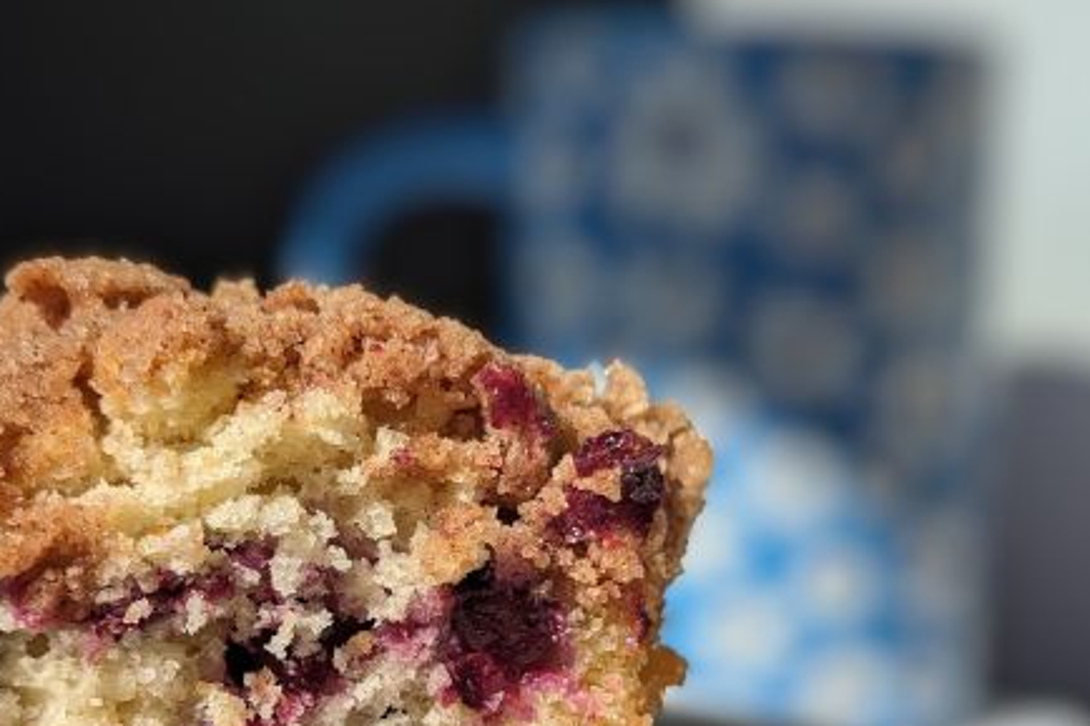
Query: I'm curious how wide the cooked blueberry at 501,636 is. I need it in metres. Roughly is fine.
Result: 0.01
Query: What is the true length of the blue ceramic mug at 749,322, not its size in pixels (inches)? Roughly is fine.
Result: 5
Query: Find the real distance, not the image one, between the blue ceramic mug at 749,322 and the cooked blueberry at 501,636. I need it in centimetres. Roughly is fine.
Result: 17
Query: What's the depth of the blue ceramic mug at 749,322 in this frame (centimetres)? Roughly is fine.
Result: 46
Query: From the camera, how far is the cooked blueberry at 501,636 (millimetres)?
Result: 299
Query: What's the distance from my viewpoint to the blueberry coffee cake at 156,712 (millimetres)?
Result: 296
